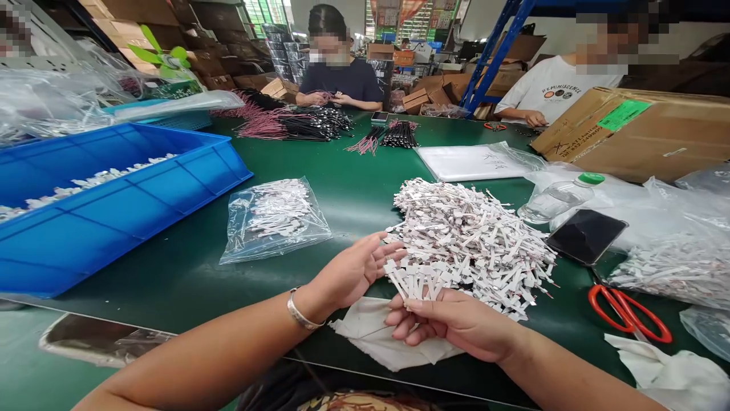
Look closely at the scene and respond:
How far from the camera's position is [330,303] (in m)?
0.192

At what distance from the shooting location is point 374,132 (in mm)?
745

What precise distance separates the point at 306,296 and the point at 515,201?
536 mm

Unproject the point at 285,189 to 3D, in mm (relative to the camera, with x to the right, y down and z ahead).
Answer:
(-209, -43, 426)

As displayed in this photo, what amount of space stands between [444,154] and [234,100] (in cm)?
79.7

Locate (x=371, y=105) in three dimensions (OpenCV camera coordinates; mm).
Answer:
(-6, -735, 1005)

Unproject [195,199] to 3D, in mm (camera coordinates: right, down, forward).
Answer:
(-383, -10, 384)

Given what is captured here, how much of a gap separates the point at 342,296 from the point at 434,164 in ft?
1.704

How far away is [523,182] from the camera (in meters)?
0.534

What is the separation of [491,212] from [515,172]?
0.991ft

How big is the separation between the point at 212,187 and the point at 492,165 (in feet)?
2.545

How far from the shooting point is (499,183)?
0.528 m

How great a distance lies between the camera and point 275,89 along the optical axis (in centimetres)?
219.9

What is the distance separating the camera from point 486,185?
51.4 cm

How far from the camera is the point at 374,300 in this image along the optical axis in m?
0.260

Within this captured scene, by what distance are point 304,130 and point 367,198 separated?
0.424 m

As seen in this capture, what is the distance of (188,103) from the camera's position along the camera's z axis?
2.013 feet

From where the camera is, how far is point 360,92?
1.032 meters
